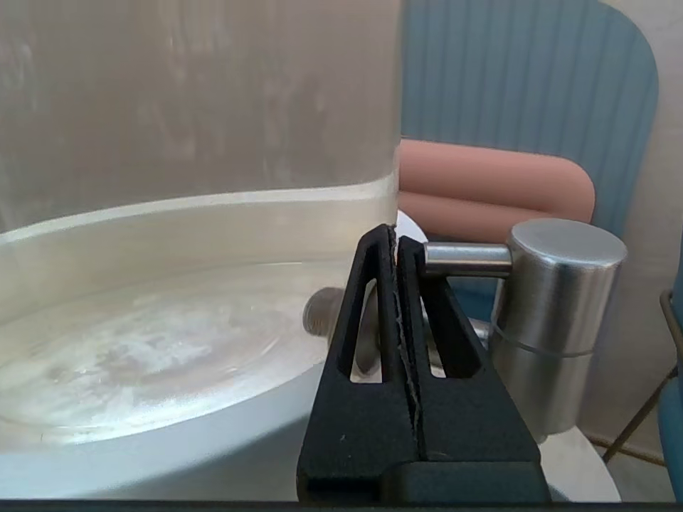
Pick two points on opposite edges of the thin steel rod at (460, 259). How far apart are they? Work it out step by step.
True span ≈ 2.4 cm
Edges: (424, 259), (511, 260)
Span in pixels = sqrt((511 - 424)^2 + (260 - 259)^2) = 87 px
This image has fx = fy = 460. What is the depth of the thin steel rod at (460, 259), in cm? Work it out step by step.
Depth = focal length * true span / span in pixels = 460 * 2.4 / 87 = 12.7 cm
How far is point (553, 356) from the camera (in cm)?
11.9
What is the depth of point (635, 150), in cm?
92.9
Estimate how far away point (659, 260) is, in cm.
101.9
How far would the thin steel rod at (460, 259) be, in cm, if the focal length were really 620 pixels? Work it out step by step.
Depth = focal length * true span / span in pixels = 620 * 2.4 / 87 = 17.1 cm
